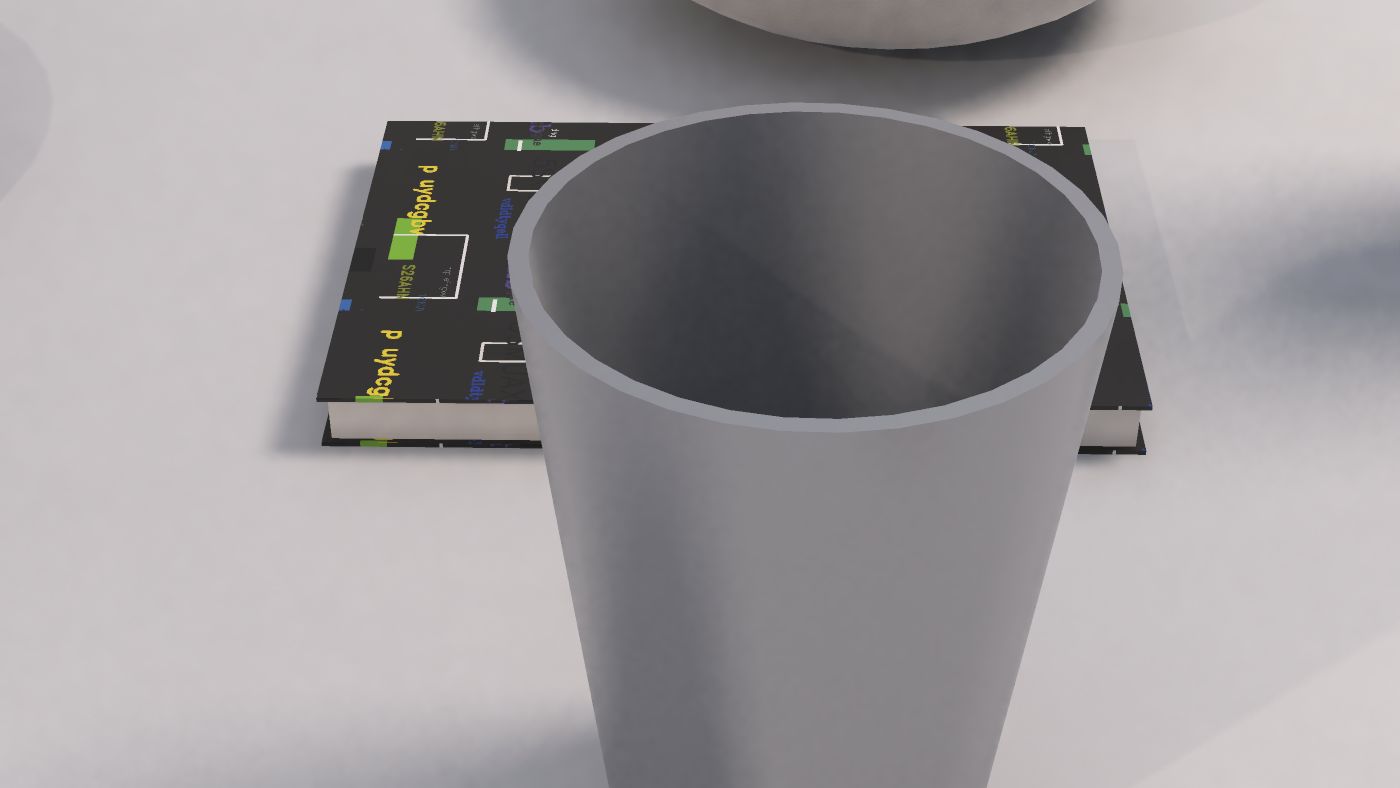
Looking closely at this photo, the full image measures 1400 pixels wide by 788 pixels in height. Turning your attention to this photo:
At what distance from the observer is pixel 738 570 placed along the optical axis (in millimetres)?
317

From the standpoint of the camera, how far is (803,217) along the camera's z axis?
37.6 cm

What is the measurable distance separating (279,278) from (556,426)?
0.228 m

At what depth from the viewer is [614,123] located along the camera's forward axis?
57.2 centimetres

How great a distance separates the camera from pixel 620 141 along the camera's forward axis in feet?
1.178

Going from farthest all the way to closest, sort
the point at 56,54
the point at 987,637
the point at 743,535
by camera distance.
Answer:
the point at 56,54 > the point at 987,637 > the point at 743,535

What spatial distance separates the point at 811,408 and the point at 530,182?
0.575ft

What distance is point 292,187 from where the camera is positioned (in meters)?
0.572

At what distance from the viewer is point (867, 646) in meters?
0.327

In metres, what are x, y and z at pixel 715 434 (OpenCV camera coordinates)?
(0.002, 0.005, 0.301)

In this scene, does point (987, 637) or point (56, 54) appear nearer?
point (987, 637)

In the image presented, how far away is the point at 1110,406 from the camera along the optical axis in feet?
1.562

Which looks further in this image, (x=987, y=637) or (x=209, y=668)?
(x=209, y=668)

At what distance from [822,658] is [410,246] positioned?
227 millimetres

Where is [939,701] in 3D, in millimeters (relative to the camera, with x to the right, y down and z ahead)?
(35, 45, 342)

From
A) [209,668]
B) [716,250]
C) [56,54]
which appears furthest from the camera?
[56,54]

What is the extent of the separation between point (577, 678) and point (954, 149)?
0.421ft

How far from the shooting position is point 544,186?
348mm

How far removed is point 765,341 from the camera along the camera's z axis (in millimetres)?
386

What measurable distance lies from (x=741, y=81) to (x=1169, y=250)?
131mm

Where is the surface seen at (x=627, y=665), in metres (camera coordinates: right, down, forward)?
(-0.011, 0.041, 0.346)
